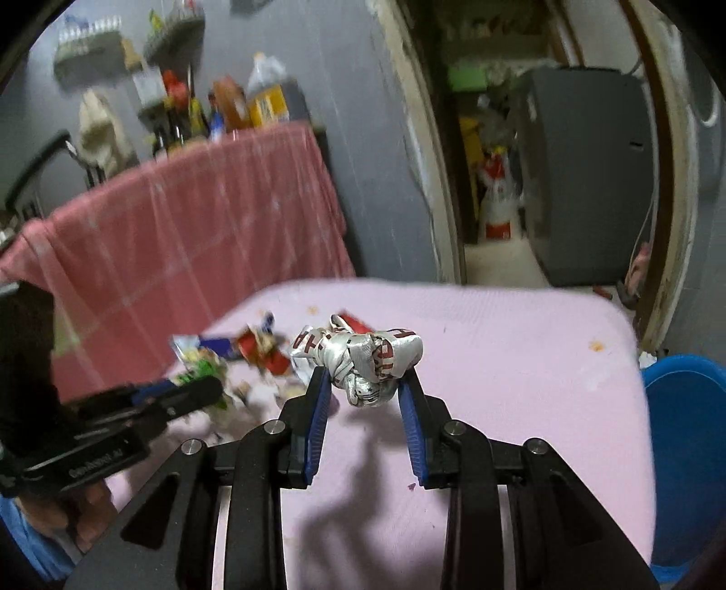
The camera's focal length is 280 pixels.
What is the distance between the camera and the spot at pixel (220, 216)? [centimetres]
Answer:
36.7 centimetres
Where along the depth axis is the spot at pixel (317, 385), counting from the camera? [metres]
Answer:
0.104 metres
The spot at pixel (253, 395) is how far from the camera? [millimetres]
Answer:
215 millimetres
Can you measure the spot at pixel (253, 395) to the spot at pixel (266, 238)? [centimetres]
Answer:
31.2 centimetres
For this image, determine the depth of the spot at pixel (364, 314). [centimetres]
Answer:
27.6 centimetres
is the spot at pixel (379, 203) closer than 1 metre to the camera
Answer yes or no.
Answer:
yes
